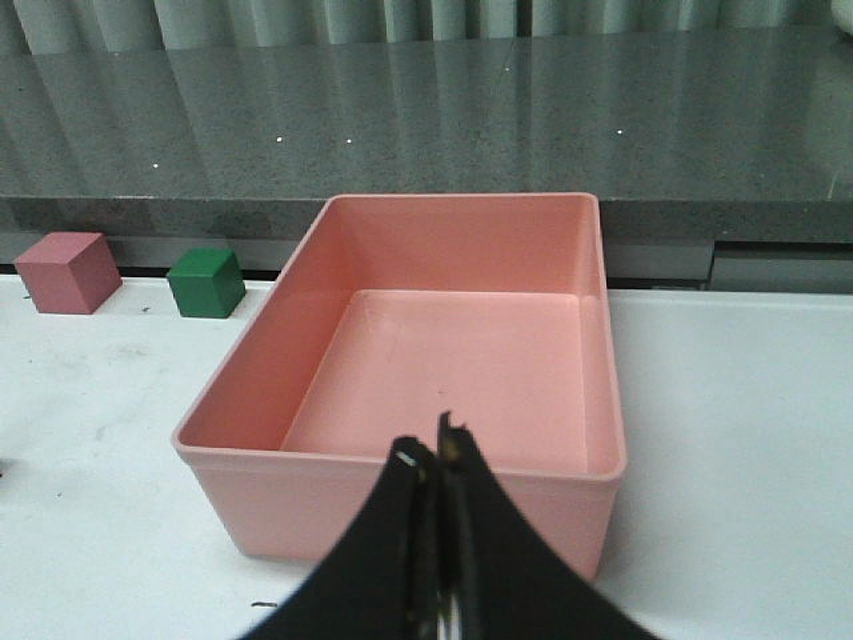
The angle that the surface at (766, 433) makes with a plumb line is 90 degrees.
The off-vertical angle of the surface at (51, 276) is 0 degrees.
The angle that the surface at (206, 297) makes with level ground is 89 degrees.
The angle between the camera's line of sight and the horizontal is 35 degrees.
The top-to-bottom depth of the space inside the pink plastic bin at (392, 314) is 4 in.
